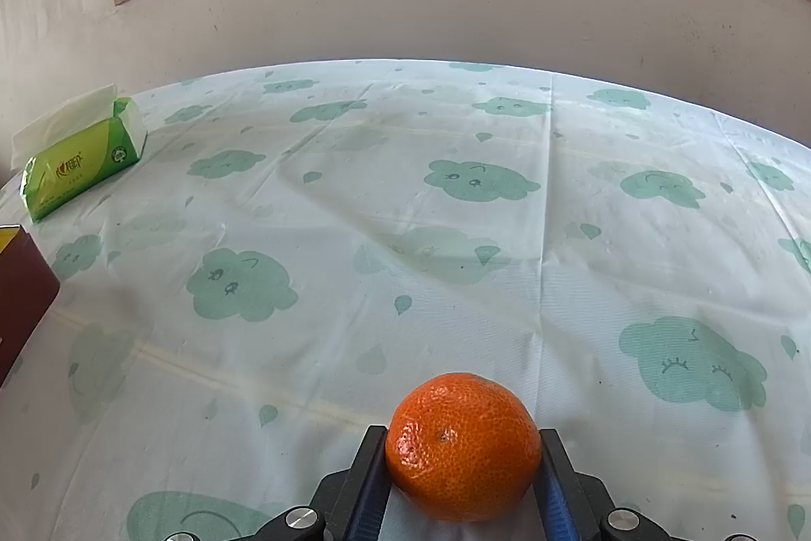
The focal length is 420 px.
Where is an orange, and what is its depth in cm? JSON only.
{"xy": [463, 442], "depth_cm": 9.6}
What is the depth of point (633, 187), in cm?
23.3
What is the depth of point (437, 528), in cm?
11.1
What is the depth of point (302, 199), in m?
0.216
